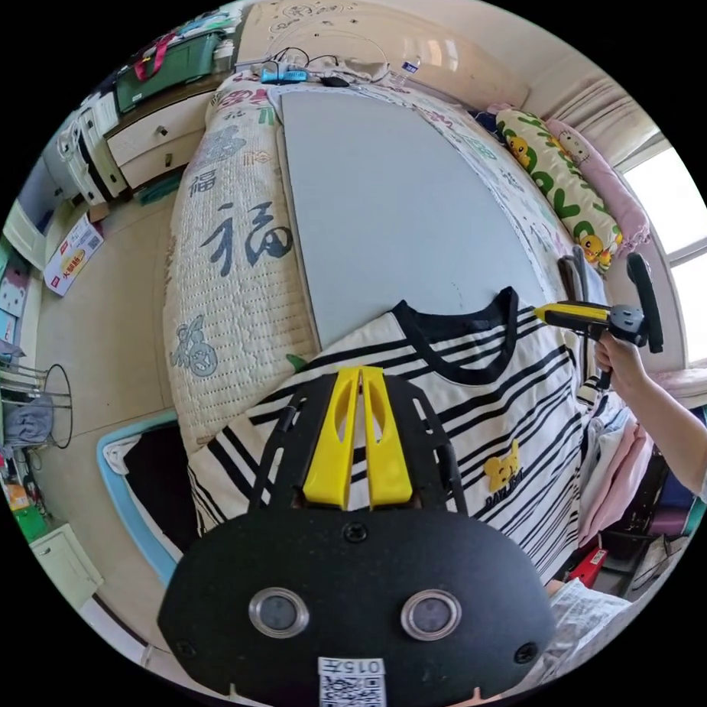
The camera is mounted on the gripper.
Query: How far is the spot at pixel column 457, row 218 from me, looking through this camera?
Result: The camera is 27.9 centimeters from the spot at pixel column 457, row 218.
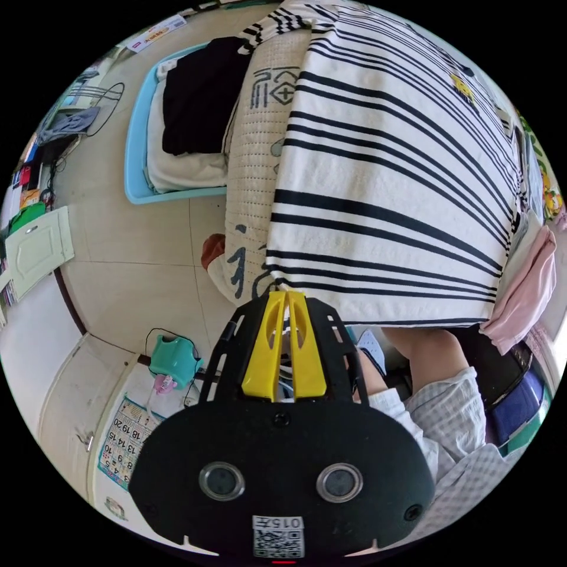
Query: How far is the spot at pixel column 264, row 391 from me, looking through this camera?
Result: The camera is 6.0 centimeters from the spot at pixel column 264, row 391.
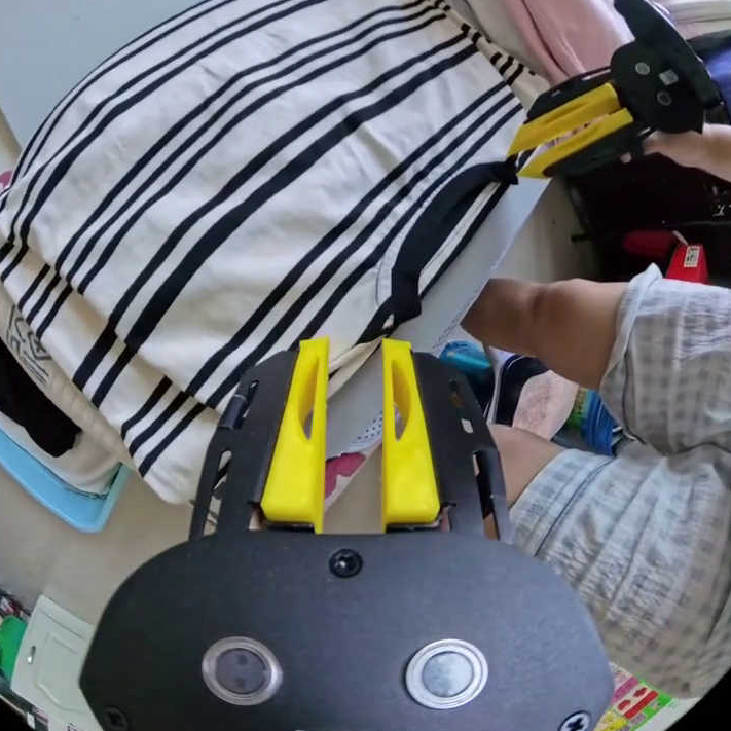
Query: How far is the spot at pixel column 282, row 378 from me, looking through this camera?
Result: The camera is 9.7 centimeters from the spot at pixel column 282, row 378.
